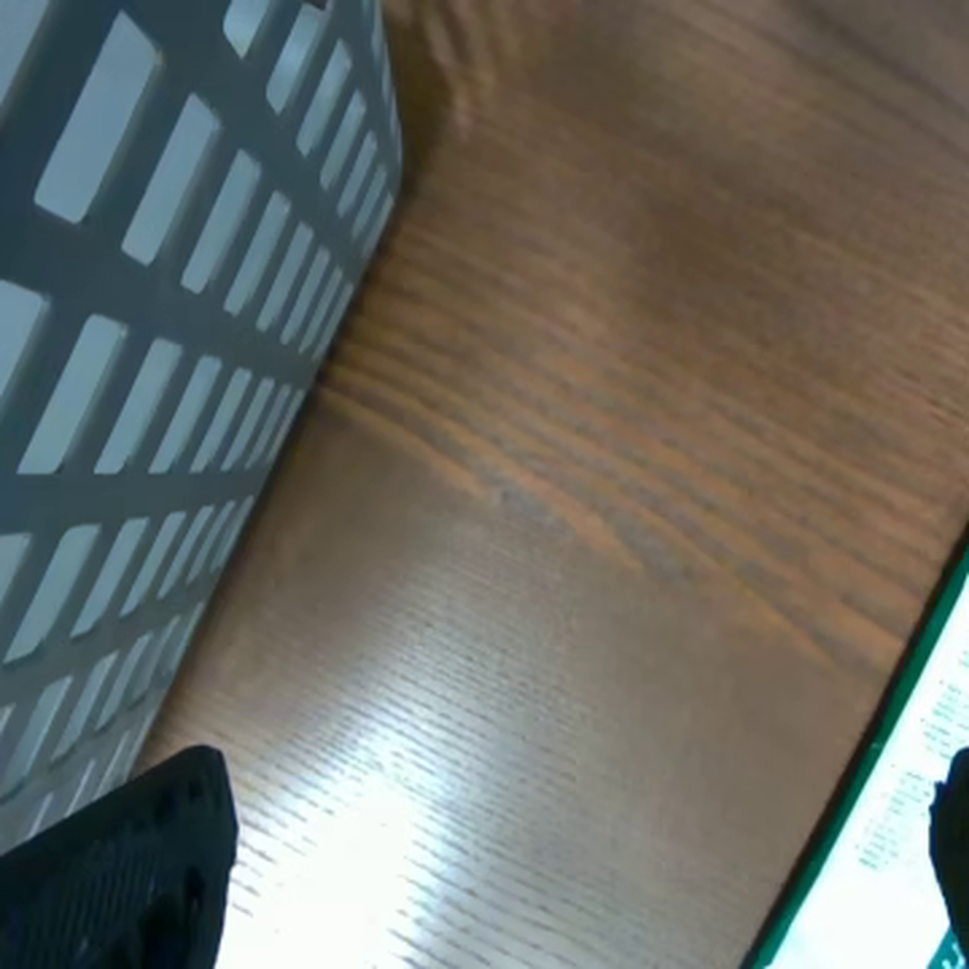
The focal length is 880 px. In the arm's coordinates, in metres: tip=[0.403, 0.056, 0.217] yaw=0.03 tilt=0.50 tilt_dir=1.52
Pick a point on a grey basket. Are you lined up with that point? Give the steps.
Grey basket: at (57, 189)
Spot straight below the gripper: (554, 603)
Error right in the image ≈ -0.065 m
Error up in the image ≈ 0.071 m
Image right, in the arm's axes = (cos(yaw), sin(yaw)) = (cos(0.03), sin(0.03)) = (1.000, 0.030)
Image up, in the arm's axes = (-sin(yaw), cos(yaw)) = (-0.030, 1.000)
Move = error right × image right + error up × image up = -0.065 × (1.000, 0.030) + 0.071 × (-0.030, 1.000) = (-0.067, 0.069) m
Target = tip + move = (0.403, 0.056) + (-0.067, 0.069) = (0.336, 0.125) m
Length of the move = √((-0.067)² + 0.069²) = 0.096 m
Lined up (within 0.02 m)? 0.096 ≥ 0.02, so no
